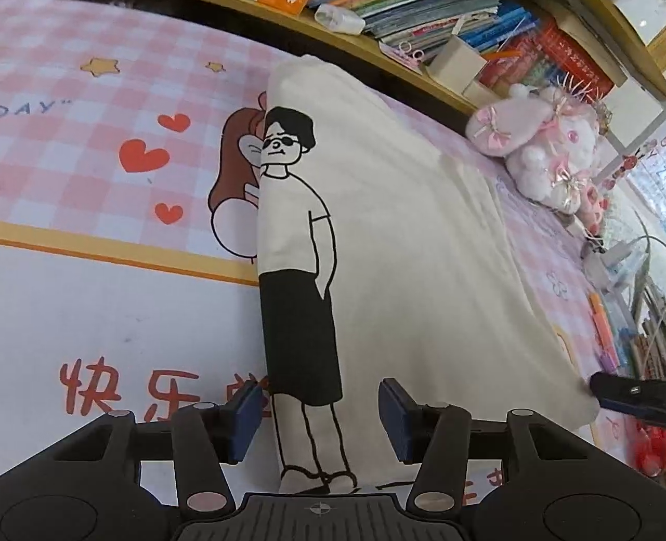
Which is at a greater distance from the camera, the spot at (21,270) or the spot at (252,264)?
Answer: the spot at (252,264)
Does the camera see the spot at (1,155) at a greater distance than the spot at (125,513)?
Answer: yes
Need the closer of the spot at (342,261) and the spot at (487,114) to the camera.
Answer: the spot at (342,261)
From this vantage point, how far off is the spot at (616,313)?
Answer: 0.479 meters
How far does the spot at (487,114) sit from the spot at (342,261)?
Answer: 0.408 meters
